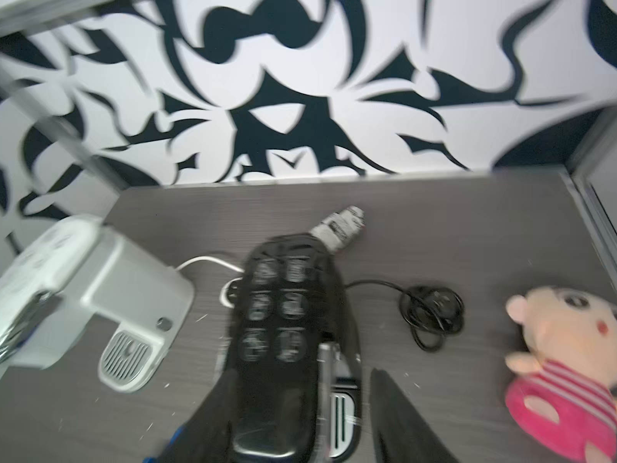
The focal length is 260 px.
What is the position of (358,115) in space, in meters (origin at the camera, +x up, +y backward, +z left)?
(0.220, -0.527, -0.101)

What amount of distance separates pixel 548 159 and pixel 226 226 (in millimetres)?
716

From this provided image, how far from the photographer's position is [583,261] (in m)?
0.414

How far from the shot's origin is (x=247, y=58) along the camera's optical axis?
0.480 meters

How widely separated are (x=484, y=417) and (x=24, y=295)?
0.596 metres

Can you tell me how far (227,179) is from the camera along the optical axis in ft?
2.408

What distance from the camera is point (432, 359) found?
1.268 feet

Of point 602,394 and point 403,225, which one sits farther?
point 403,225

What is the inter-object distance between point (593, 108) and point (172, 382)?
85.7 cm

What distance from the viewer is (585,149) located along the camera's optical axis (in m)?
0.494

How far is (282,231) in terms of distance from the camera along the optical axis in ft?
1.912

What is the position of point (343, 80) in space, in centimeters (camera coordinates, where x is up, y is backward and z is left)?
(25.9, -48.0, -6.5)

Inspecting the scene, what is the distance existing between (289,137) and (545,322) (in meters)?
0.534

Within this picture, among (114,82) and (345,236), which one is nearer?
(345,236)

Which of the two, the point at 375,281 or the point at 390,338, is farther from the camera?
the point at 375,281

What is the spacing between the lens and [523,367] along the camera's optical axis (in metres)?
0.313

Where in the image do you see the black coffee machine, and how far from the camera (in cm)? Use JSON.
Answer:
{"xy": [285, 340], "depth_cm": 20.9}

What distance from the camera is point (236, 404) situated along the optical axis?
0.276ft

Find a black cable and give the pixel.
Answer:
[430, 316]
